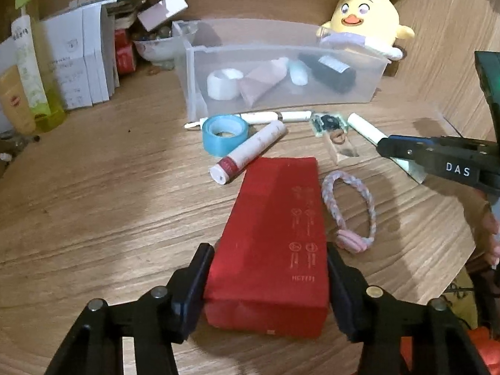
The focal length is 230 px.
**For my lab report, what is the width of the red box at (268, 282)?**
Something like 5.2 centimeters.

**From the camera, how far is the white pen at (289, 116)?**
Somewhere near 22.2 centimeters.

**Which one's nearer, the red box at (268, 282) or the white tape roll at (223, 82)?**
The red box is nearer the lens.

